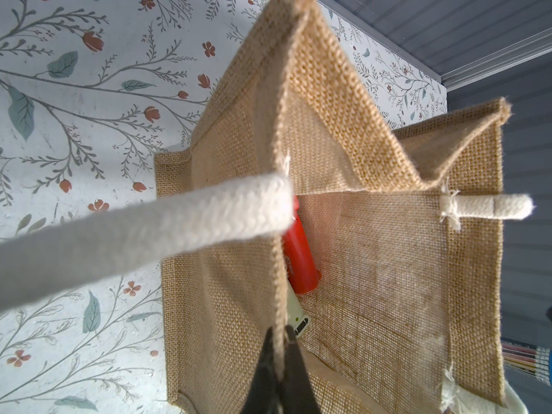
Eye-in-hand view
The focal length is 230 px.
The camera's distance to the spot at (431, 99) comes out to 24.2 inches.
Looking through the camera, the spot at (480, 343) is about 5.6 inches away.
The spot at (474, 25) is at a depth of 19.5 inches.
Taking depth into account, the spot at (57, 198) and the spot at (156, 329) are 6.0 inches apart.
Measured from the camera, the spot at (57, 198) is 8.2 inches away.
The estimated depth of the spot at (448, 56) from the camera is 23.7 inches.
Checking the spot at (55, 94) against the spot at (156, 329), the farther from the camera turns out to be the spot at (156, 329).
